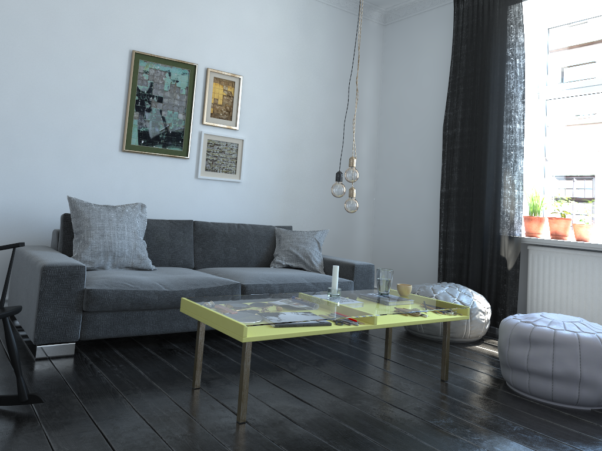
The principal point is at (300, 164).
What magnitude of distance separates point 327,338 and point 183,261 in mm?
1197

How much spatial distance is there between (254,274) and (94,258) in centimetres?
104

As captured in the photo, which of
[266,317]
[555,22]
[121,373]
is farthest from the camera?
[266,317]

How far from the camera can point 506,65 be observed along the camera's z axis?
4344 millimetres

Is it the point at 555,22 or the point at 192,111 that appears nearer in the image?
the point at 192,111

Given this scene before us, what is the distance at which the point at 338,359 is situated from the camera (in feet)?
9.94

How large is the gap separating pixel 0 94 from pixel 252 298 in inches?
272

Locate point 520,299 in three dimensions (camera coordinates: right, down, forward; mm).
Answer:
(1812, 1118, 4272)

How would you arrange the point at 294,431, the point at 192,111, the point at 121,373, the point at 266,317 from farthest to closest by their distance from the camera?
the point at 266,317
the point at 192,111
the point at 121,373
the point at 294,431

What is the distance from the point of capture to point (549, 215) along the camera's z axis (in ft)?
14.9

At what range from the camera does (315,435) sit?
1983 millimetres

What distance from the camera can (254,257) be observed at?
4.20 metres

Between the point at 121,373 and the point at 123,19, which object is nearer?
the point at 121,373

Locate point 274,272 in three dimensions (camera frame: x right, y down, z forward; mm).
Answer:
(-188, 782, 3713)

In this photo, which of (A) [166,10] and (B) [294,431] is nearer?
(B) [294,431]

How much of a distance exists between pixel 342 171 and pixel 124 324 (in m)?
2.97

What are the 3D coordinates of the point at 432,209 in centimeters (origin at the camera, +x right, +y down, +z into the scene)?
(126, 44, 497)

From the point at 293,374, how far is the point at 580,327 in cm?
148

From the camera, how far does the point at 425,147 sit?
5123 mm

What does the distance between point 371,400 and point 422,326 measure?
1.39m

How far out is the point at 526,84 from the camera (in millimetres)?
4650

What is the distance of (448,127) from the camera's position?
4757 millimetres

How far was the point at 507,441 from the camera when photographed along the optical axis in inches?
80.7
